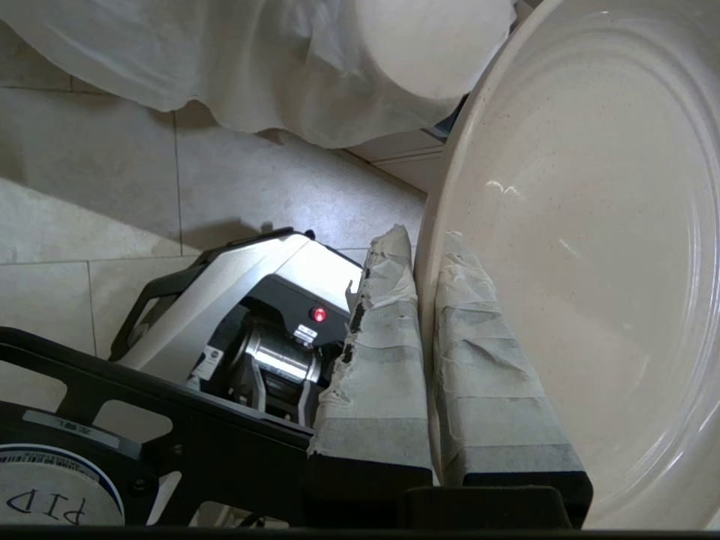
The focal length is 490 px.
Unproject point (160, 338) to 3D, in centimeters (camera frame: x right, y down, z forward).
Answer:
(-34.3, 11.9, 85.6)

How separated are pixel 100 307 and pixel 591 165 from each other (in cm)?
106.8

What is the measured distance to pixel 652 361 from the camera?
19.2cm

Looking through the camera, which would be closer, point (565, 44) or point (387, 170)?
point (565, 44)

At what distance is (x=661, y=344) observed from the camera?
193 mm

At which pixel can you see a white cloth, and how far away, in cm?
(213, 68), 75.7 cm

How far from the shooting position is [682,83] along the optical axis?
17.2 centimetres

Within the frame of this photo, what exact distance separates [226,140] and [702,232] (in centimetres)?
102.0

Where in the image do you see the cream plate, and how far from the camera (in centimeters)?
(618,247), 18.3 centimeters

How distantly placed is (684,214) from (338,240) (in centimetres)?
103.1

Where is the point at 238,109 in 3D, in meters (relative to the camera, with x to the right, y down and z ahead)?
(-0.203, -0.271, 0.836)

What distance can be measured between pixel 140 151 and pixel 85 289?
0.30m

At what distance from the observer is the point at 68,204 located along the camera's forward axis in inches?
38.98

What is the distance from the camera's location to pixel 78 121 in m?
0.98

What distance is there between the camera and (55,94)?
3.143 feet

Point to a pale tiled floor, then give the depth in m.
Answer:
[34, 188], 0.966 m

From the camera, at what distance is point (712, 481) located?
7.36 inches

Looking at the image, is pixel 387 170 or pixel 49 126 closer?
pixel 49 126

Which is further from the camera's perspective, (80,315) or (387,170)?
(387,170)

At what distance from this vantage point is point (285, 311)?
921 millimetres
